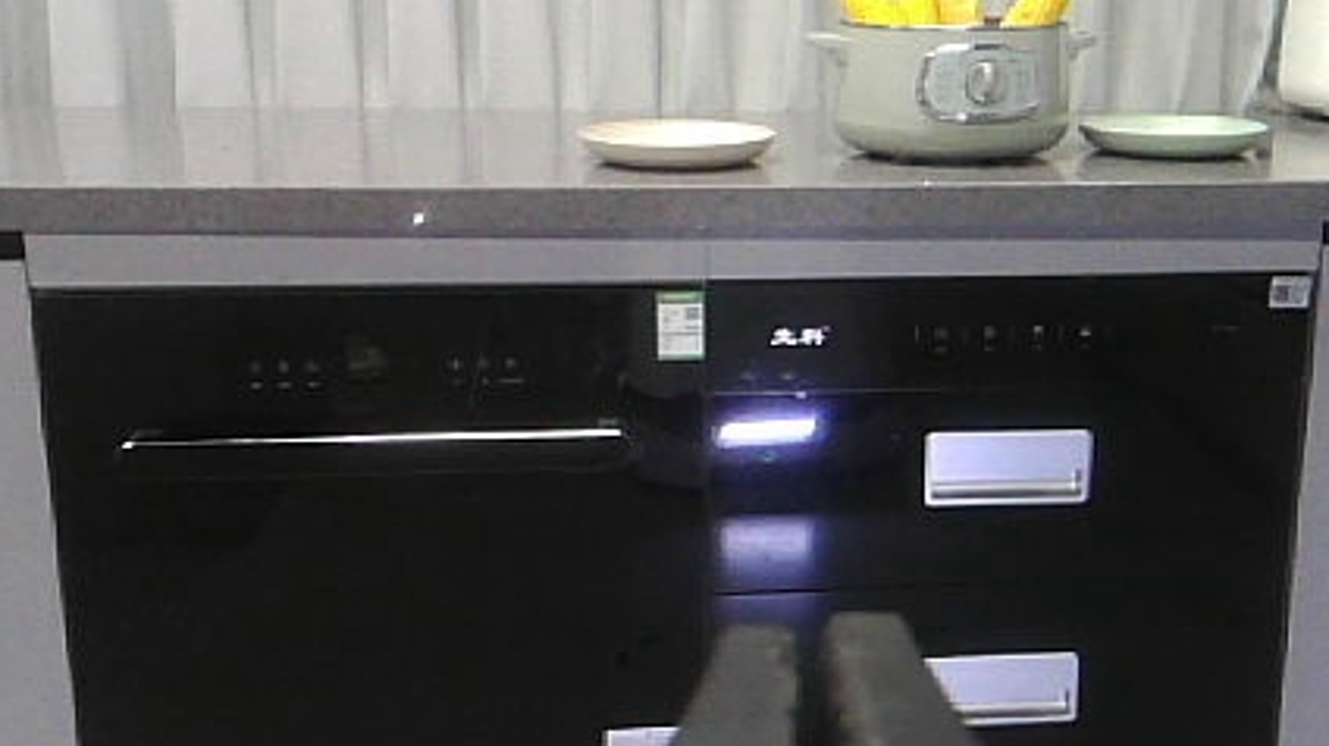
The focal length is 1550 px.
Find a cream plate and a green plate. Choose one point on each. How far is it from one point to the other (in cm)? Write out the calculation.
Cream plate: at (675, 142), depth: about 157.2 cm
Green plate: at (1173, 136), depth: about 156.2 cm
Offset in the image plane: about 50.1 cm
Depth offset = 157.2 - 156.2 = 1.0 cm
Total distance = sqrt(offset in the image plane^2 + depth offset^2) = sqrt(50.1^2 + 1.0^2) = 50.1 cm
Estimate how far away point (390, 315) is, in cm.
138.6
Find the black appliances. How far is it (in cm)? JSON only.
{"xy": [399, 559], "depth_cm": 143.8}
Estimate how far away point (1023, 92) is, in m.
1.491
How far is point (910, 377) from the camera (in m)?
1.466
